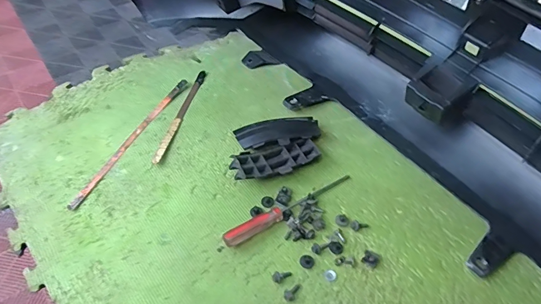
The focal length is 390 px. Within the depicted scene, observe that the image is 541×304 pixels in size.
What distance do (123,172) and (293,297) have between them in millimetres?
345

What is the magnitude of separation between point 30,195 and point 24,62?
203.5 cm

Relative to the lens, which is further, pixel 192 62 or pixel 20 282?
pixel 20 282

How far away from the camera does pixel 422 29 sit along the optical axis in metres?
0.63

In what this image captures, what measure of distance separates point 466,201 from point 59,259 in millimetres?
635

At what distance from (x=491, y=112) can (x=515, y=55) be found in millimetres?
82

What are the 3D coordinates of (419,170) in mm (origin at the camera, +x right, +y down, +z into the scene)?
(250, 30, 656)

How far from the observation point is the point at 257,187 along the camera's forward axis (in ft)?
2.06

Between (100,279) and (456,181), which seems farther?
(456,181)

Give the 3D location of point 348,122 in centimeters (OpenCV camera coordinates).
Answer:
(14.7, -5.5, 74.1)

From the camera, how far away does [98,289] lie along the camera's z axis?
1.829 ft

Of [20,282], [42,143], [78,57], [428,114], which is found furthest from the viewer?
[78,57]

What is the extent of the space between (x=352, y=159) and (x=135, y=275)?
394mm

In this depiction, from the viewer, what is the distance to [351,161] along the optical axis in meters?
0.68

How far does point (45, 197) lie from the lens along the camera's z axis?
2.110 ft

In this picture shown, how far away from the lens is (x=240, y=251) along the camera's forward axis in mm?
569

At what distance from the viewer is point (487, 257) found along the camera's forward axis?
1.789 feet

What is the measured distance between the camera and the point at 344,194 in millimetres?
626

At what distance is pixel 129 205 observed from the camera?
62.3 cm

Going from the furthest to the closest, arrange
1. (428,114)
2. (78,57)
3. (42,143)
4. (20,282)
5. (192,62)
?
(78,57), (20,282), (192,62), (42,143), (428,114)

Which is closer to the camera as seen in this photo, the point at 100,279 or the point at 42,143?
the point at 100,279

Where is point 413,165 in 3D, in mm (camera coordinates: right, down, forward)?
(243, 22, 664)

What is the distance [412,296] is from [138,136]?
50.3 cm
